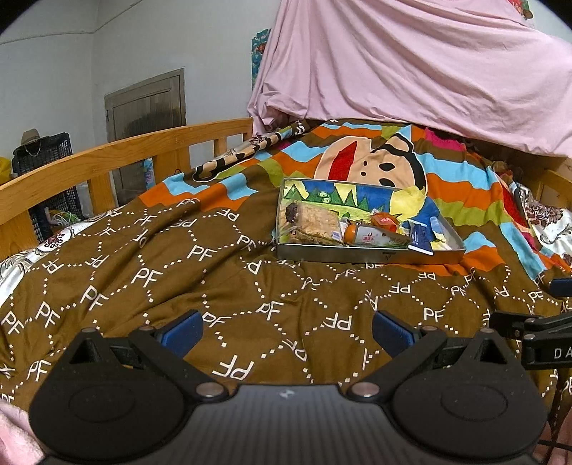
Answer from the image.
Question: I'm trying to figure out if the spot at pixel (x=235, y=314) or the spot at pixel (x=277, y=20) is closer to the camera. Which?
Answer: The spot at pixel (x=235, y=314)

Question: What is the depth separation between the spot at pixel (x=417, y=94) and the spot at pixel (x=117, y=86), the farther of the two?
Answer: ~725 millimetres

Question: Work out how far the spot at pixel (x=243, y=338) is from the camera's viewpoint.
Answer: ~260 millimetres

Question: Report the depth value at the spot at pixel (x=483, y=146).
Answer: ~709 millimetres

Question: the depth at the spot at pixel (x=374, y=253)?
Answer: ~420 millimetres

